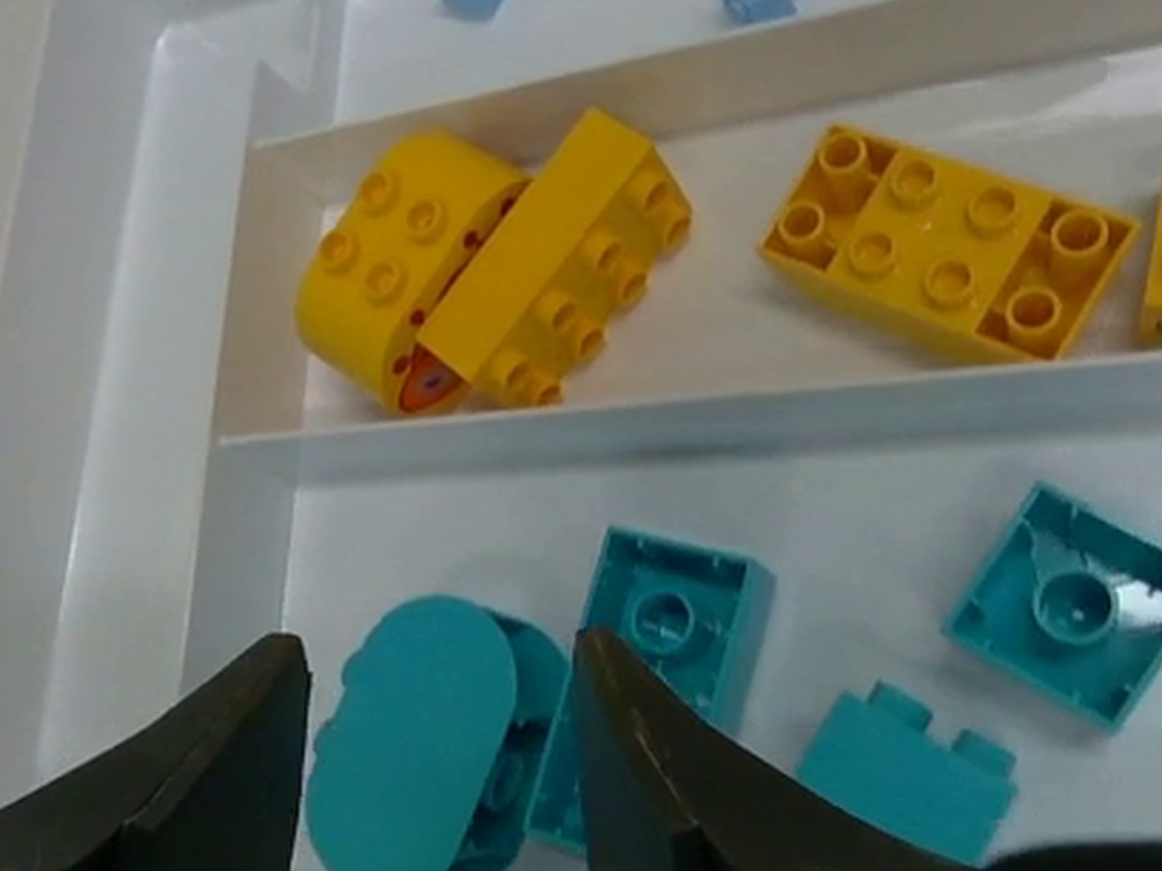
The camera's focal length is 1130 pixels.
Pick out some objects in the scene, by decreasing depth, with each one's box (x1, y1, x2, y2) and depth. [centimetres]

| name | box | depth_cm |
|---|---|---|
| yellow rounded toy block | [296, 131, 530, 416] | 24.4 |
| yellow toy brick | [419, 111, 692, 407] | 23.9 |
| teal toy brick | [530, 529, 775, 854] | 21.9 |
| yellow toy brick | [760, 125, 1139, 361] | 20.8 |
| teal toy brick | [795, 683, 1017, 865] | 18.8 |

